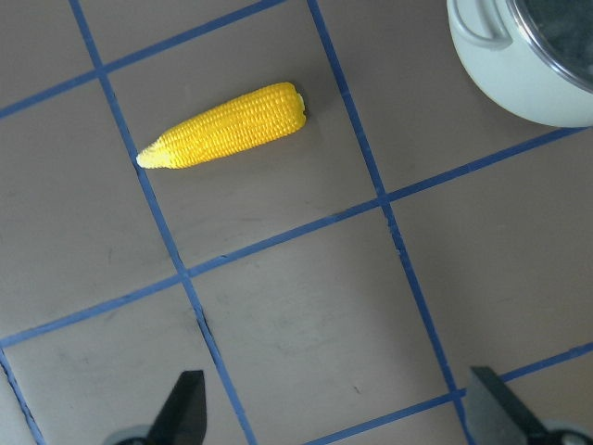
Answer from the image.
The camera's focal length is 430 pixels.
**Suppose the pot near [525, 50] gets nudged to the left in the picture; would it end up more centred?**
Yes.

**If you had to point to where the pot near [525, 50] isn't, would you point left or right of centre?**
Left.

